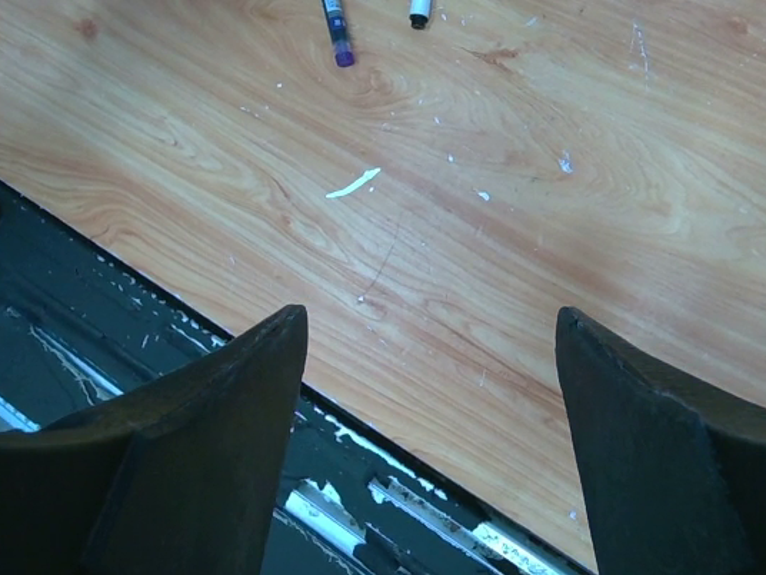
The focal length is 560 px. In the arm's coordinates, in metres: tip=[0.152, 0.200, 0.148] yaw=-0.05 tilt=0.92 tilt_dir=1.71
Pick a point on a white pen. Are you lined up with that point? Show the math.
White pen: pixel (420, 2)
Spot straight below the gripper: (487, 293)
Gap right in the image: about -0.032 m
Gap up in the image: about 0.149 m
Image right, in the arm's axes = (cos(yaw), sin(yaw)) = (cos(-0.05), sin(-0.05)) = (0.999, -0.050)
Image up, in the arm's axes = (-sin(yaw), cos(yaw)) = (0.050, 0.999)
Move = gap right * image right + gap up * image up = -0.032 * (0.999, -0.050) + 0.149 * (0.050, 0.999) = (-0.025, 0.150) m
New position = tip + move = (0.152, 0.200) + (-0.025, 0.150) = (0.127, 0.350) m
Length of the move = sqrt((-0.025)^2 + 0.150^2) = 0.152 m
Lined up (within 0.02 m)? 0.152 >= 0.02, so no
